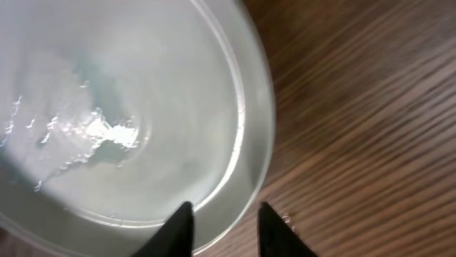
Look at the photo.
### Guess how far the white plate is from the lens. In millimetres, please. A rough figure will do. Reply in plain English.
It's roughly 125 mm from the lens.

